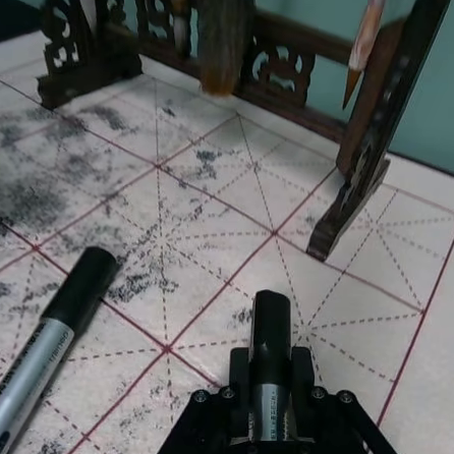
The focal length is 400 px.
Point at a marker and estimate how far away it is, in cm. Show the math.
Location: (31, 365)
Endpoints: (17, 360), (49, 380)
Apparent span = √((49 − 17)² + (380 − 360)²) = 38 px
Real span ≈ 1.6 cm
Depth = focal length × real span ÷ apparent span = 400 × 1.6 ÷ 38 = 16.8 cm
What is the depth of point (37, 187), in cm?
25.9
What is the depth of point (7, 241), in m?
0.226
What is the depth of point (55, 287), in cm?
21.0
